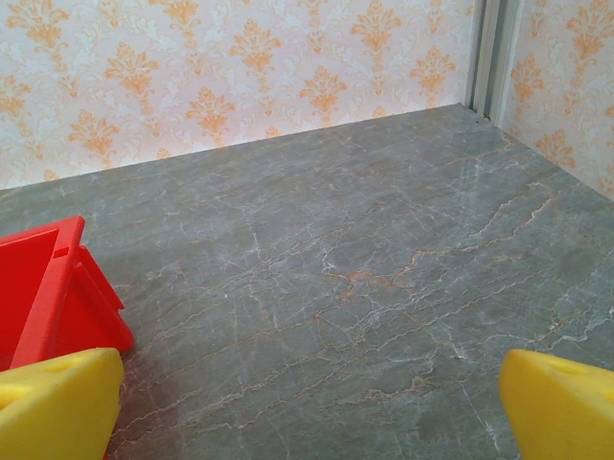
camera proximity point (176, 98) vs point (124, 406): point (124, 406)
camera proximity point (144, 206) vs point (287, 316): point (287, 316)
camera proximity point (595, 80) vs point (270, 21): point (595, 80)
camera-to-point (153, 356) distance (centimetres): 22.1
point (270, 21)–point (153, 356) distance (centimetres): 36.6
